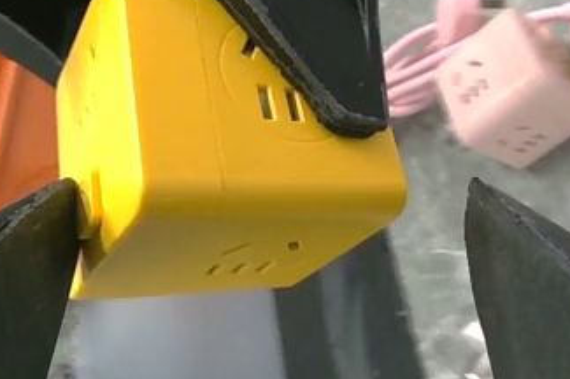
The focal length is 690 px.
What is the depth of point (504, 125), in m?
0.34
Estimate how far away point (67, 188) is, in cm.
14.1
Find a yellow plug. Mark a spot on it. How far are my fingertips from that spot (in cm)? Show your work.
Where the fingertips would meet: pixel (270, 195), depth ≈ 14.9 cm
Yellow plug: pixel (214, 183), depth ≈ 12.3 cm
Forward = object depth - fingertip depth = 12.3 - 14.9 = -2.6 cm
Right of the fingertips ≈ -0.9 cm
Down from the fingertips ≈ -0.5 cm
Total distance = sqrt(forward^2 + right^2 + down^2) = sqrt((-2.6)^2 + (-0.9)^2 + (-0.5)^2) = 2.8 cm
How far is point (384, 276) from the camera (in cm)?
44.0
